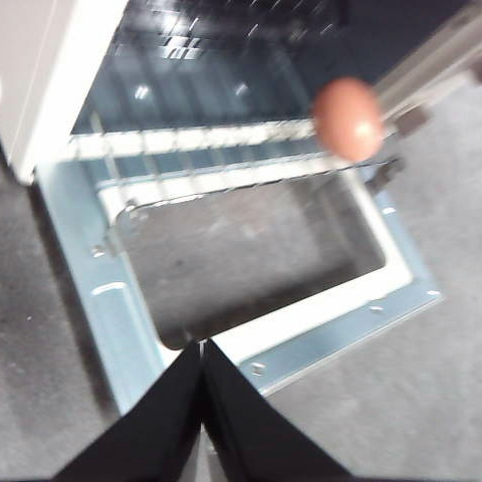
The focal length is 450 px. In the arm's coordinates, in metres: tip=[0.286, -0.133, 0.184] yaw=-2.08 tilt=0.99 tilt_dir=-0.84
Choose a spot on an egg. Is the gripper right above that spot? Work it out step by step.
Egg: at (347, 119)
Spot straight below the gripper: (74, 438)
Error right in the picture ≈ 0.143 m
Error up in the picture ≈ 0.207 m
Picture right, in the arm's axes = (cos(yaw), sin(yaw)) = (cos(-2.08), sin(-2.08)) = (-0.487, -0.873)
Picture up, in the arm's axes = (-sin(yaw), cos(yaw)) = (0.873, -0.487)
Move = error right × picture right + error up × picture up = 0.143 × (-0.487, -0.873) + 0.207 × (0.873, -0.487) = (0.111, -0.226) m
Target = tip + move = (0.286, -0.133) + (0.111, -0.226) = (0.397, -0.359) m
Distance to move = √(0.111² + (-0.226)²) = 0.252 m
Lined up (within 0.02 m)? 0.252 ≥ 0.02, so no
